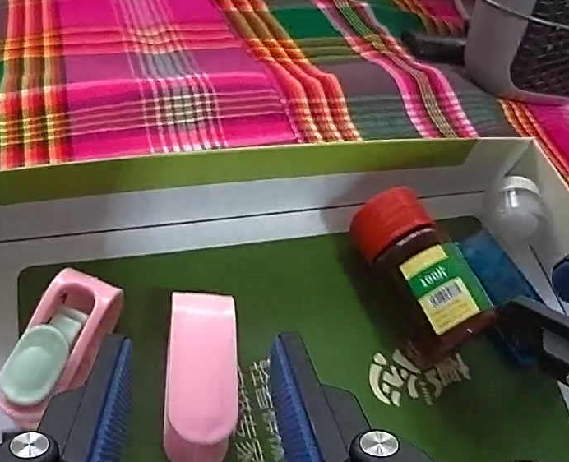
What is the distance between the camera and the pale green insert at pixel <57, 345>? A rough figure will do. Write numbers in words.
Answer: one hundred eighteen millimetres
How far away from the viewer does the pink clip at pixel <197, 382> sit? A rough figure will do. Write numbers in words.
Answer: one hundred twenty-one millimetres
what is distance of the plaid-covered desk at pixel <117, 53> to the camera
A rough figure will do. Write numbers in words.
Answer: two hundred thirty-two millimetres
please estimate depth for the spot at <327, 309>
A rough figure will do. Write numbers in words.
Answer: one hundred seventy-one millimetres
